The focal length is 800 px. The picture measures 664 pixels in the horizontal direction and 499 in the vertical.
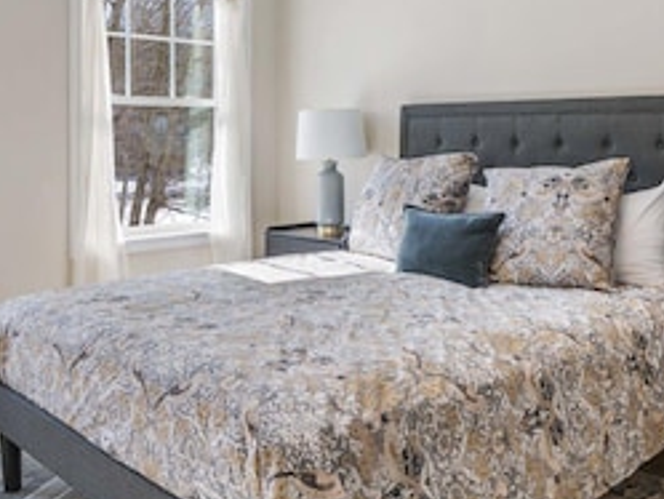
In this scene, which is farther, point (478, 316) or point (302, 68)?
point (302, 68)

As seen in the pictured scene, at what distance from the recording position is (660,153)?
3.16 m

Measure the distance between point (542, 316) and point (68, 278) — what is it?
254 cm

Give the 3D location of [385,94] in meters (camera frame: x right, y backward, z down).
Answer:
(0.29, -4.27, -0.85)

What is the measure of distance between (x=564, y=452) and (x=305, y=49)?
3.15 meters

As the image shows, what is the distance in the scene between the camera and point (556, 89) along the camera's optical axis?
139 inches

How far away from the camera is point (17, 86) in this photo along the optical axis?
3739 millimetres

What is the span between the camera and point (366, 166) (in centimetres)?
449

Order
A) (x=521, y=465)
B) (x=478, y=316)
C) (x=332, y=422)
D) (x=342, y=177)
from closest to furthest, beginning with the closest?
1. (x=332, y=422)
2. (x=521, y=465)
3. (x=478, y=316)
4. (x=342, y=177)

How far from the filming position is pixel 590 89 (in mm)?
3411

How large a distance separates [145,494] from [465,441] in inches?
30.7

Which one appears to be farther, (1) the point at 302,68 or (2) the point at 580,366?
(1) the point at 302,68

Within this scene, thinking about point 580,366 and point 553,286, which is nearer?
point 580,366

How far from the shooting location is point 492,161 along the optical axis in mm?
3679

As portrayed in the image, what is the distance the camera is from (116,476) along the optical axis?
2.13 metres

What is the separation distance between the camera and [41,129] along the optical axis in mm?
3860

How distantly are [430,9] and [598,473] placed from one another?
97.8 inches

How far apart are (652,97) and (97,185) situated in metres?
2.64

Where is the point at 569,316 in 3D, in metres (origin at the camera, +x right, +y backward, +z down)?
(0.70, -2.47, 0.18)

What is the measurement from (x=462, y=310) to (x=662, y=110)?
4.31 feet

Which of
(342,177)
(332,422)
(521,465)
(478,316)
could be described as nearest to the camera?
(332,422)

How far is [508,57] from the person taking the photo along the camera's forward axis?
368cm

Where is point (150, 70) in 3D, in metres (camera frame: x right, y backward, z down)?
(-1.03, -4.37, -1.02)
